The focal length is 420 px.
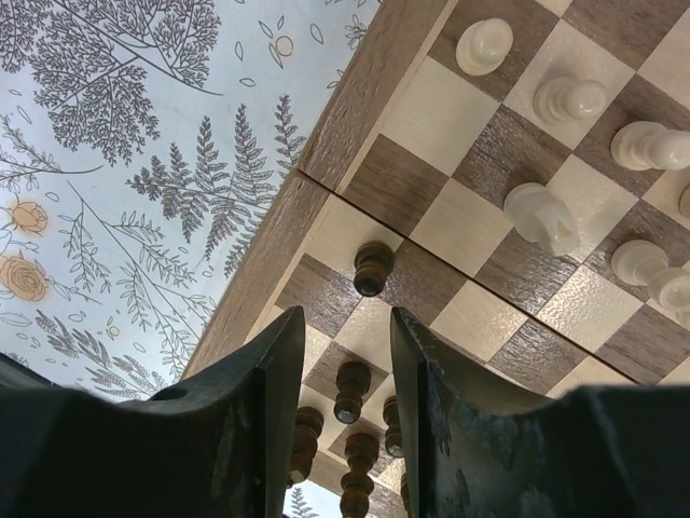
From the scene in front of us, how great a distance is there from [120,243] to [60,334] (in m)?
0.08

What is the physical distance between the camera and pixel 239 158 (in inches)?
7.51

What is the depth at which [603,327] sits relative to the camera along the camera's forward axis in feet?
0.56

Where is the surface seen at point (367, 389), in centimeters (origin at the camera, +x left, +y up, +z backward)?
(-0.8, -5.6, -18.8)

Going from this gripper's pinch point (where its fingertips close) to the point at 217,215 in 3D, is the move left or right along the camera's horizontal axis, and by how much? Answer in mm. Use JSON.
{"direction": "left", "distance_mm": 62}

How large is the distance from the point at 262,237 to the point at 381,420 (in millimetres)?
105

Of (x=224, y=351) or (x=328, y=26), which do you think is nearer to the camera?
(x=328, y=26)

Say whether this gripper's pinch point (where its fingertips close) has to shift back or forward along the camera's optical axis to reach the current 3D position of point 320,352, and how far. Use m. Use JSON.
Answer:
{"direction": "forward", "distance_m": 0.044}

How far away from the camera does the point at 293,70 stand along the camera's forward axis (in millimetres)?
174

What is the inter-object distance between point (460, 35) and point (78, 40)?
0.16 metres

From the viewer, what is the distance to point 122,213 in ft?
0.69

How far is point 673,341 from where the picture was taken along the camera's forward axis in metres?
0.17

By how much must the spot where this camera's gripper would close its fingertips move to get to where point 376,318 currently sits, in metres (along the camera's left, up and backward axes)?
(-0.014, -0.004, -0.033)

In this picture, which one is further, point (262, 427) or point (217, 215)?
point (217, 215)

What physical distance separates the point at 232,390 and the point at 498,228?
0.395ft

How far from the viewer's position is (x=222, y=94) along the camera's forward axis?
0.18 meters

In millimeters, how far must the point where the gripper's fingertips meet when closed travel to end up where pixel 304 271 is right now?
38

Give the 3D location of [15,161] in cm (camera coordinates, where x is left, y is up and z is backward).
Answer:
(16.5, 5.1, -20.7)

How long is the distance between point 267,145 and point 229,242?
0.05m

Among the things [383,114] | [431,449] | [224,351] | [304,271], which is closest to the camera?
[431,449]

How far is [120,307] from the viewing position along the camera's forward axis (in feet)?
0.76

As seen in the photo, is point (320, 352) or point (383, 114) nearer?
point (383, 114)

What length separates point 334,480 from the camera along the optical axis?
225 millimetres

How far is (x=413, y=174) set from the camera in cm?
15.7

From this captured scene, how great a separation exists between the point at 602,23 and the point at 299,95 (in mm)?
111

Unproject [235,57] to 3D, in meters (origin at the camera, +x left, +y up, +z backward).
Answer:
(0.047, 0.086, -0.175)

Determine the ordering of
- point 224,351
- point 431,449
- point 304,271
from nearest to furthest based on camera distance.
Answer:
point 431,449 < point 304,271 < point 224,351
